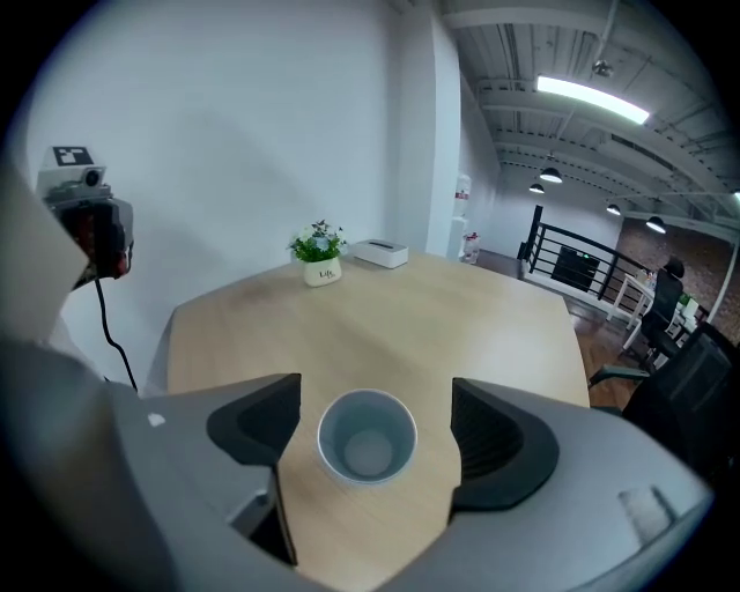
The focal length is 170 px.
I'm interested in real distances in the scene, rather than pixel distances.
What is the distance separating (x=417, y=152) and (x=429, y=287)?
0.95m

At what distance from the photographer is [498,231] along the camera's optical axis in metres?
4.34

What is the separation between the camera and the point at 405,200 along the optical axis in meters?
1.10

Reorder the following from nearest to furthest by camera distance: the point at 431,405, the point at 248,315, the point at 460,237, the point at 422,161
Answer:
the point at 431,405 → the point at 248,315 → the point at 422,161 → the point at 460,237

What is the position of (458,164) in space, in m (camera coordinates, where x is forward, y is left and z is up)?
(1.134, -0.700, 1.053)

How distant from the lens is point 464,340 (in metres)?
0.33

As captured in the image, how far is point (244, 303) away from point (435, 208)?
1.18 m

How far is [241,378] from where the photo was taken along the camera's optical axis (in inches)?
9.62

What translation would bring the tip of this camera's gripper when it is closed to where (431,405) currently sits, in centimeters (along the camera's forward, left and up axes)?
(11.5, -9.4, -10.8)

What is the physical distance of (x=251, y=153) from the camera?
0.45 metres

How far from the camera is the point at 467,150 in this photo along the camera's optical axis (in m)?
2.60

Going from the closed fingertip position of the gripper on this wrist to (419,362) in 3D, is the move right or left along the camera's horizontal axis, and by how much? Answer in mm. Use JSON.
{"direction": "right", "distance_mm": 90}

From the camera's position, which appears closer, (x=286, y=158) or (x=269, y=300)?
(x=269, y=300)

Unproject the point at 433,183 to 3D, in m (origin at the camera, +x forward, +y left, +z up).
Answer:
(0.943, -0.379, 0.692)

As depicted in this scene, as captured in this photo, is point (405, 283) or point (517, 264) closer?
point (405, 283)

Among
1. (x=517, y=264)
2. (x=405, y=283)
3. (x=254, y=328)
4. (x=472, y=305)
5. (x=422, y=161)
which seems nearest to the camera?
(x=254, y=328)

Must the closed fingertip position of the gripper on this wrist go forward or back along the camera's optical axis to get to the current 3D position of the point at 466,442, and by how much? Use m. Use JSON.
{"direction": "back", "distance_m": 0.047}

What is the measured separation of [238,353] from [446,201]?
146.8cm

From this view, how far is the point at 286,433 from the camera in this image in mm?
65

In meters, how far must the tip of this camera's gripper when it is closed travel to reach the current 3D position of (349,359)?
0.20

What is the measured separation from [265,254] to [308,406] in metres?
0.63

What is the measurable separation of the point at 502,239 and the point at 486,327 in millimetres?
5607

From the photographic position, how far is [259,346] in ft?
1.02

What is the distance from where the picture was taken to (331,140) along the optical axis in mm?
638

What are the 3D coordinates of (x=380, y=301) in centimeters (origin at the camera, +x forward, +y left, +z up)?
(46.0, -2.4, -1.7)

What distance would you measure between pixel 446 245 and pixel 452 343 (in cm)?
135.2

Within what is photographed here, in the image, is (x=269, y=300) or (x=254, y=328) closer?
(x=254, y=328)
